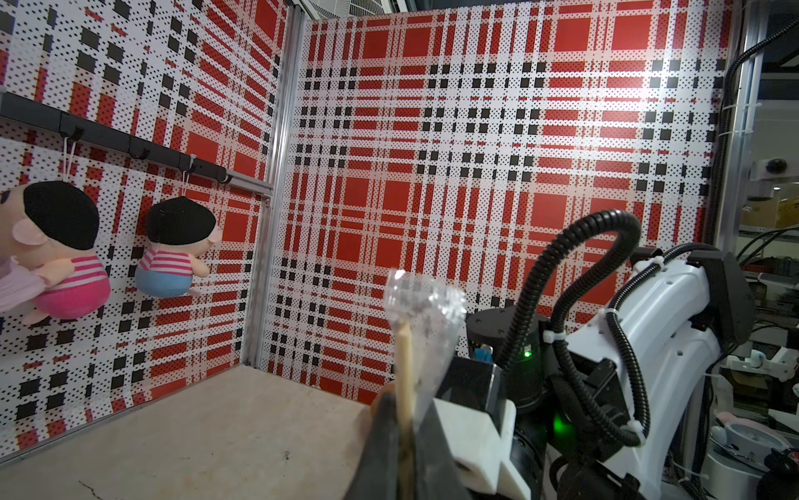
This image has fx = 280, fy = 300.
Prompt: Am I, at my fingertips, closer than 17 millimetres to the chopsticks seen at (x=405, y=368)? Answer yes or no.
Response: No.

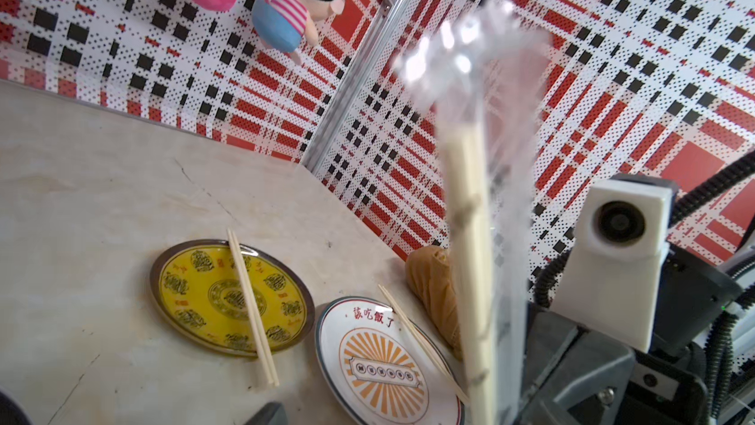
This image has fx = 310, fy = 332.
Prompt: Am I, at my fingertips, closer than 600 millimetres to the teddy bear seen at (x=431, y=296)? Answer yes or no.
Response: Yes.

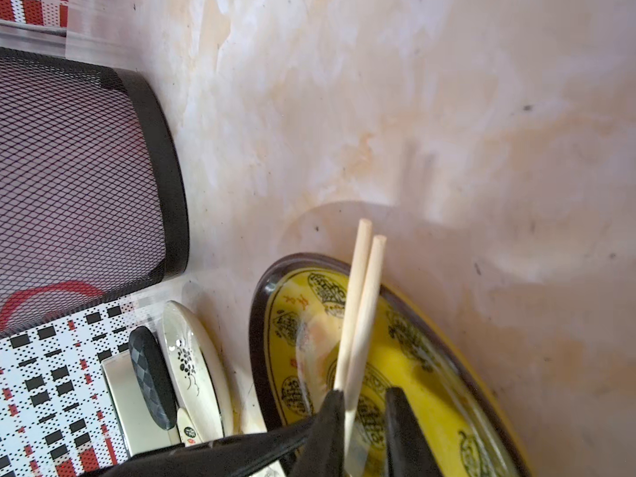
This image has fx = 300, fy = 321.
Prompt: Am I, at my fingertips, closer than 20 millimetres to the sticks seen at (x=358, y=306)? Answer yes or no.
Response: No.

